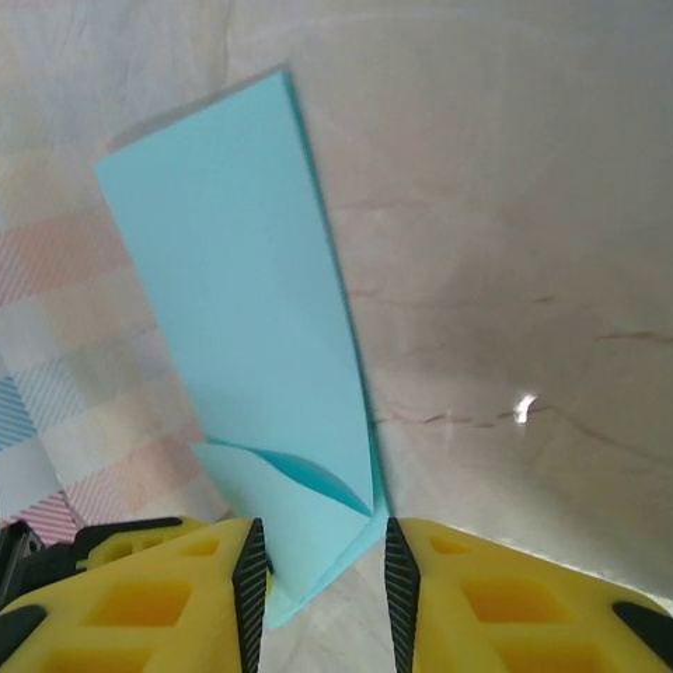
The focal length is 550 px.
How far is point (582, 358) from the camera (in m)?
0.076
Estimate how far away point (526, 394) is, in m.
0.086
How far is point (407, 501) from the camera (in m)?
0.122
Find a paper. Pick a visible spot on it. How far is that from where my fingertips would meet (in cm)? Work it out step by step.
Where the fingertips would meet: pixel (324, 546), depth ≈ 9.3 cm
Paper: pixel (215, 204), depth ≈ 13.2 cm
Forward = object depth - fingertip depth = 13.2 - 9.3 = 3.9 cm
Right of the fingertips ≈ -2.6 cm
Down from the fingertips ≈ -6.7 cm
Straight-line distance = sqrt(forward^2 + right^2 + down^2) = sqrt(3.9^2 + (-2.6)^2 + (-6.7)^2) = 8.2 cm
